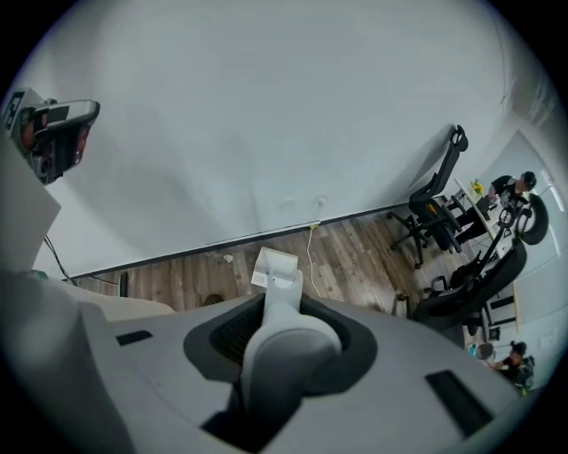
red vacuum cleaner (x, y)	No red vacuum cleaner in view.
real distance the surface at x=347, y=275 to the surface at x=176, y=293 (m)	1.254
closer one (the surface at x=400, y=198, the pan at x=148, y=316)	Not in this picture.
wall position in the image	x=267, y=114
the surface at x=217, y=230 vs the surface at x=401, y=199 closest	surface at x=217, y=230
